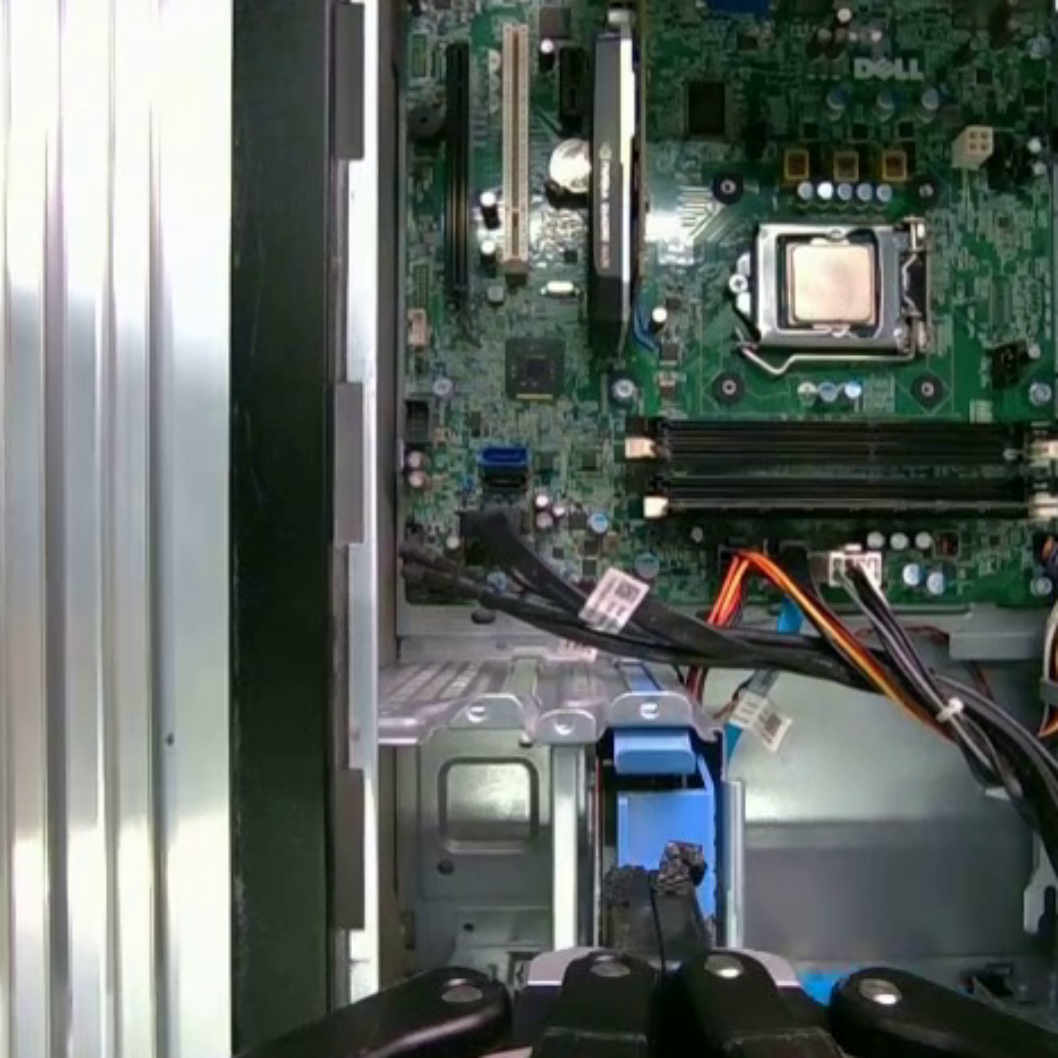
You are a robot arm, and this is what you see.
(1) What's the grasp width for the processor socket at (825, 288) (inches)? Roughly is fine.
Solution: Approx. 2 inches
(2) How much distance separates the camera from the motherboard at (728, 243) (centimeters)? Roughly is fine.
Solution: Approx. 33 centimeters
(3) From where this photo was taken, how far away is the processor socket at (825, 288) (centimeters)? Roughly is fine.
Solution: Approx. 33 centimeters
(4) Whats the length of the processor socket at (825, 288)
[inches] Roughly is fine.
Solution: Approx. 3 inches
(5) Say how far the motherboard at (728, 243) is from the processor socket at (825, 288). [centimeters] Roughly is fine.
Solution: Approx. 4 centimeters
